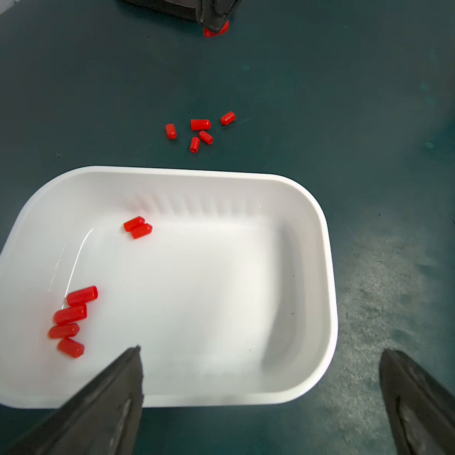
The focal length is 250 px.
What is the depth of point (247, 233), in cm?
27.3
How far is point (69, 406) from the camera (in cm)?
6.9
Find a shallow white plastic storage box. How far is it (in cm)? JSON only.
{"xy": [217, 291], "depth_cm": 24.6}
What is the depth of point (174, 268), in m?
0.250
